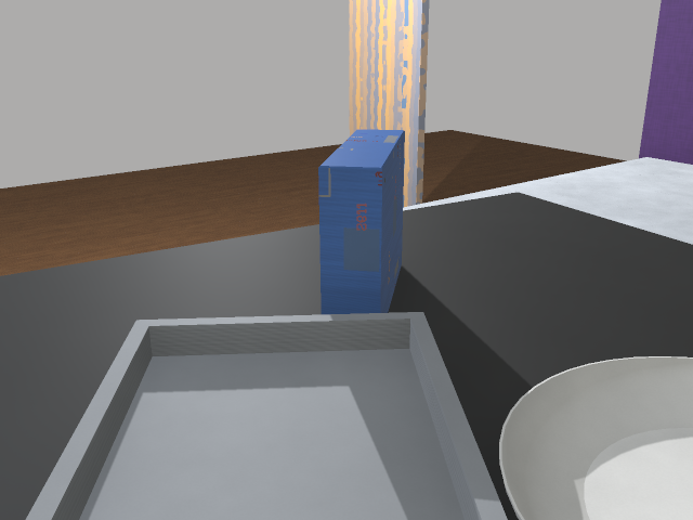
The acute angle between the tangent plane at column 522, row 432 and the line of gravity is 54°.
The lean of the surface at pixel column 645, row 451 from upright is 90°.
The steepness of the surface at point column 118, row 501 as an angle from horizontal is 0°.
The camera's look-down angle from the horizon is 20°.
